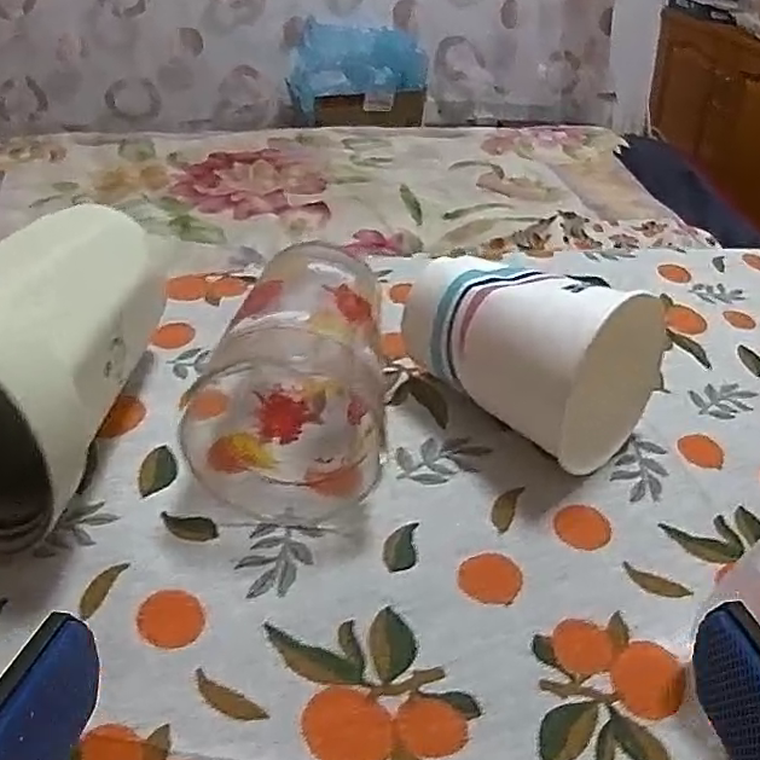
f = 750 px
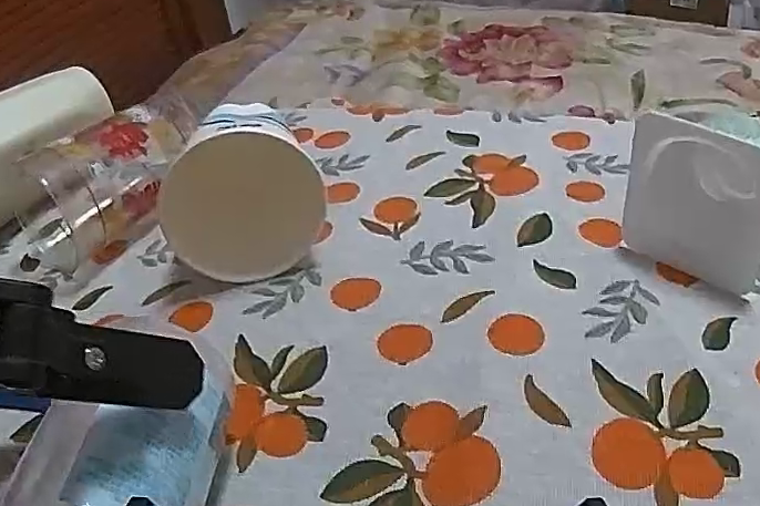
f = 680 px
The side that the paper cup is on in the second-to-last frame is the right.
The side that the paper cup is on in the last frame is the left.
